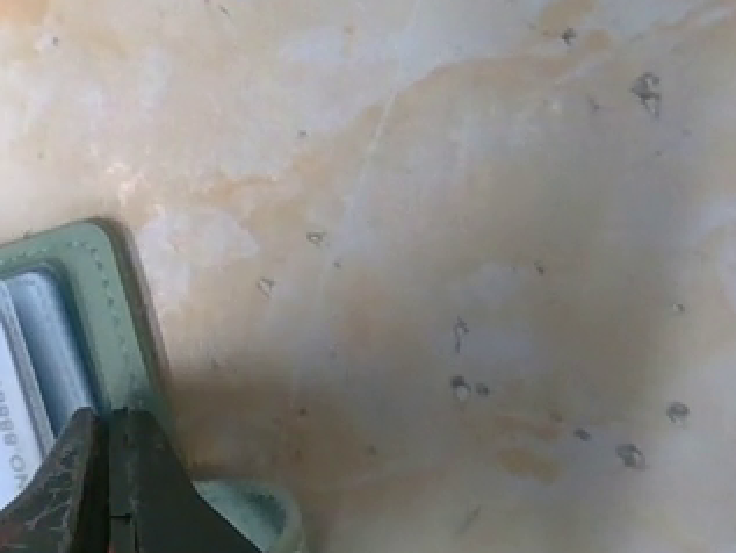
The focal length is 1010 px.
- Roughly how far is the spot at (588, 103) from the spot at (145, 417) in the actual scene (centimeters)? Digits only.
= 6.9
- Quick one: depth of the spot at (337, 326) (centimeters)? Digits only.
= 13.7
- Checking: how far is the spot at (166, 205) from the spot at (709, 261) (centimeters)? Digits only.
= 6.9
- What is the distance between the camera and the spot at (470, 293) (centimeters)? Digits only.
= 13.1
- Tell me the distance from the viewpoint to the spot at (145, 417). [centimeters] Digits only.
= 13.7
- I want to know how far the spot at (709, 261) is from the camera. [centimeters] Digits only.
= 12.2
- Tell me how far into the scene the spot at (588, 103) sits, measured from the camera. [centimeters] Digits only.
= 12.3
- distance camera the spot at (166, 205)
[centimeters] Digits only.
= 14.2
